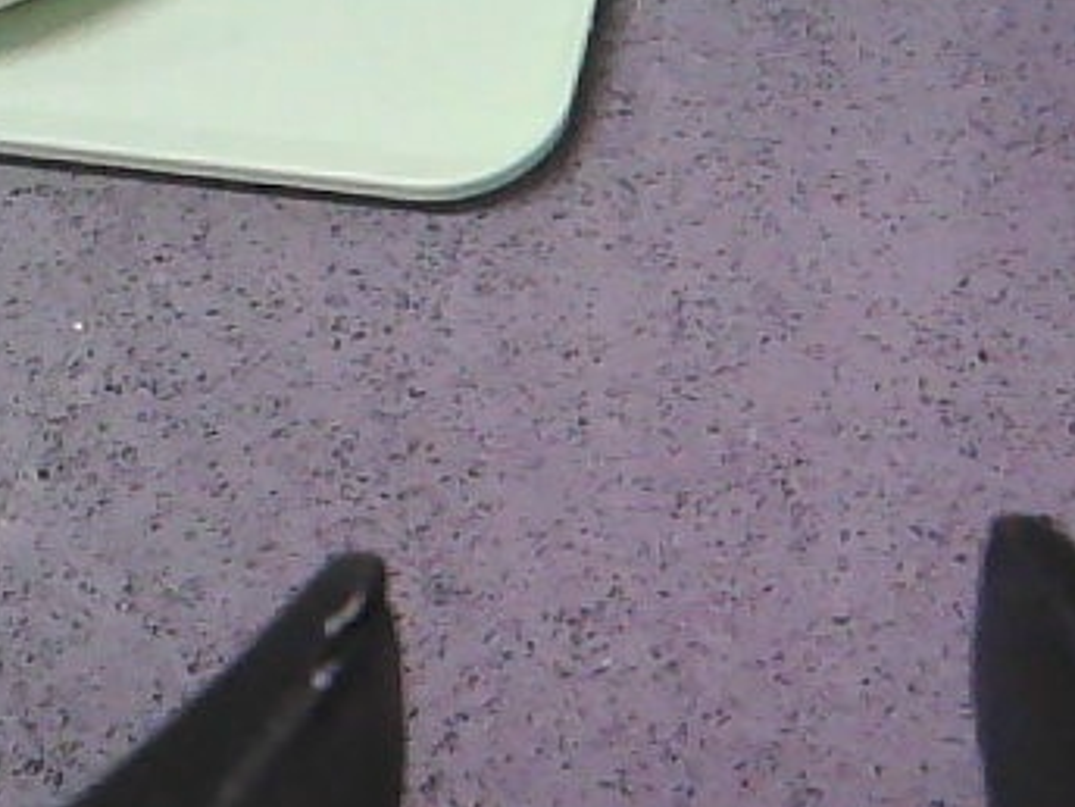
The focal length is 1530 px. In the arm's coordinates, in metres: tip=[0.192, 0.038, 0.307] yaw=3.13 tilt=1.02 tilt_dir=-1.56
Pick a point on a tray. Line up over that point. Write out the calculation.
Tray: at (357, 1)
Where the gripper would land: below the picture
Gap right in the picture ~ -0.101 m
Gap up in the picture ~ 0.270 m
Picture right, in the arm's axes = (cos(yaw), sin(yaw)) = (cos(3.13), sin(3.13)) = (-1.000, 0.012)
Picture up, in the arm's axes = (-sin(yaw), cos(yaw)) = (-0.012, -1.000)
Move = gap right * picture right + gap up * picture up = -0.101 * (-1.000, 0.012) + 0.270 * (-0.012, -1.000) = (0.098, -0.271) m
New position = tip + move = (0.192, 0.038) + (0.098, -0.271) = (0.290, -0.233) m
Distance to move = sqrt(0.098**2 + (-0.271)**2) = 0.288 m
Lined up before the move (within 0.02 m)? 0.288 >= 0.02, so no
